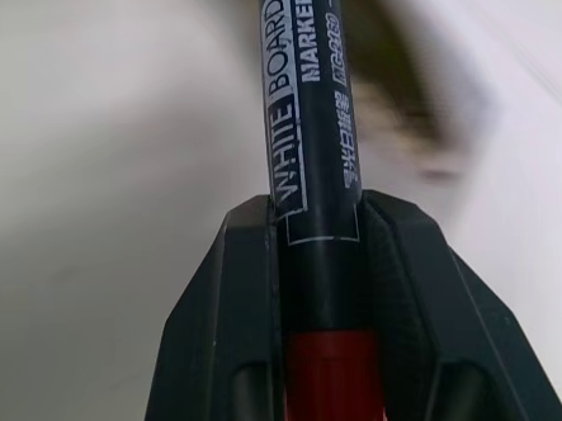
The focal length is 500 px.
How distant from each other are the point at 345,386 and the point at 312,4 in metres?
0.070

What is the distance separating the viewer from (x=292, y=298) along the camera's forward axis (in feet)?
0.262

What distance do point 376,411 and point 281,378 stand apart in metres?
0.021

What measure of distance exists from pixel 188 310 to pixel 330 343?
0.023 metres

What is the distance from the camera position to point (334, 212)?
0.084m

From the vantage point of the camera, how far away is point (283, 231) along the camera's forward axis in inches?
3.35

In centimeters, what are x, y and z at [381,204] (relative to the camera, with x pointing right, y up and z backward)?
(1.7, 0.1, -8.4)

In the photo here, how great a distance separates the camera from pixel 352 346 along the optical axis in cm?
7.6

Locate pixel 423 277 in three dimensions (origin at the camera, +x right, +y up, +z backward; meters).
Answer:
(0.018, -0.009, -0.066)

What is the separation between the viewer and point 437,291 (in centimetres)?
6.4

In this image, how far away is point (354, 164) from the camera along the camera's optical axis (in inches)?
3.60

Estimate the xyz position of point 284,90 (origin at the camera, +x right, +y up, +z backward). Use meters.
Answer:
(0.001, 0.022, -0.093)

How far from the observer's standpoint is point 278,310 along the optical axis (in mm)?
68

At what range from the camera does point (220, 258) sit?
0.072m

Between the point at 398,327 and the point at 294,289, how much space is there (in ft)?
0.061

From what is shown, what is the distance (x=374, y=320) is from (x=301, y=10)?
0.060m

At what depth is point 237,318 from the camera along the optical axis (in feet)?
0.202
